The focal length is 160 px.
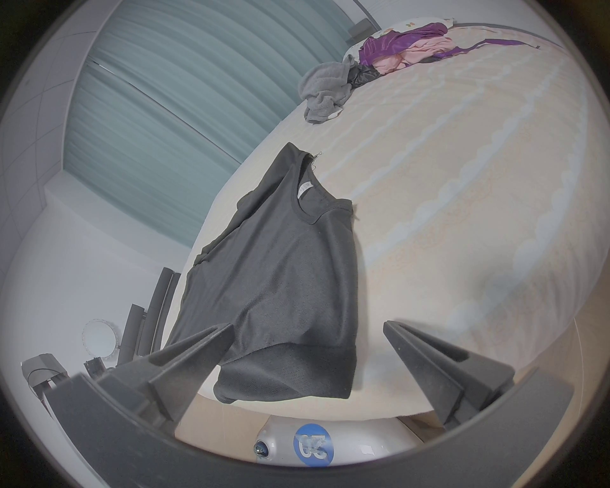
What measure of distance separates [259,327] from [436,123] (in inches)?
12.33

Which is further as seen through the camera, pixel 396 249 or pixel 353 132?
pixel 353 132

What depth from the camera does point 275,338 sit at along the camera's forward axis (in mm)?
147

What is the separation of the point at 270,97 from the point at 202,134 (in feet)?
2.369

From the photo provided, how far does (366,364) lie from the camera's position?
0.090 metres

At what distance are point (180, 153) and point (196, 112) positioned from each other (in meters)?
0.463

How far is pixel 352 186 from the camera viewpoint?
0.607 feet

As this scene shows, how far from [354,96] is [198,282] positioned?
0.690m

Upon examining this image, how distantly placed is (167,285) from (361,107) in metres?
2.558

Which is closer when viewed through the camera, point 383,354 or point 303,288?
point 383,354

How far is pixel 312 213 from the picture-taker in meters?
0.210

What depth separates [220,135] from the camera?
1275mm

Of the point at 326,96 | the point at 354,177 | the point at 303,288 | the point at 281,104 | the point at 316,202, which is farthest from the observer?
the point at 281,104

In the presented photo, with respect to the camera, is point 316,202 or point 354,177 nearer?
point 354,177

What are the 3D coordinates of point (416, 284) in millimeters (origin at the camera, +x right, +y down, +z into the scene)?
(75, 27, 96)

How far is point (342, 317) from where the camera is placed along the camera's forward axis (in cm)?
11.2

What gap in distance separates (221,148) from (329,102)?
4.902ft

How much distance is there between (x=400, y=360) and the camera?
79 mm

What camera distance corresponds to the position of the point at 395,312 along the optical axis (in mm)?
97

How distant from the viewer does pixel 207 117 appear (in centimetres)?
112.7

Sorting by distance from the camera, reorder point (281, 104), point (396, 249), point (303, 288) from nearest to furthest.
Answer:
point (396, 249) < point (303, 288) < point (281, 104)

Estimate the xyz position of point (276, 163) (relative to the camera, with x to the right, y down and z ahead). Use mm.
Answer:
(-59, -170, 324)

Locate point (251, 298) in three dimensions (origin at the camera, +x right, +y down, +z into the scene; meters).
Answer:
(-0.071, 0.072, 0.208)
